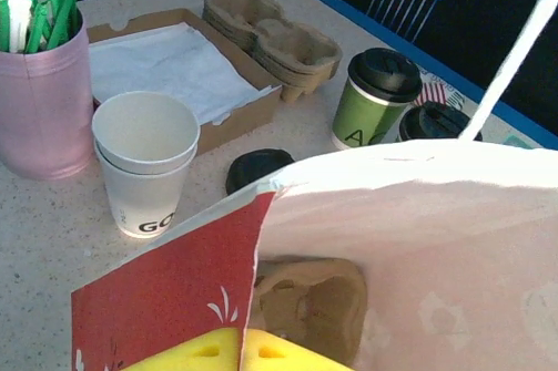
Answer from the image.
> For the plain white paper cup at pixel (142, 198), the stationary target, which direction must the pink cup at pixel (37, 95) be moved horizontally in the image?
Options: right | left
right
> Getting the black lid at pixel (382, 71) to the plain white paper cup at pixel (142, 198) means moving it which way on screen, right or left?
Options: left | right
left
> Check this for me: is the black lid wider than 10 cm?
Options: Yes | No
No
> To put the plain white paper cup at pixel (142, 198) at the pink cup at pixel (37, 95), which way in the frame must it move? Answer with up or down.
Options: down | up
up
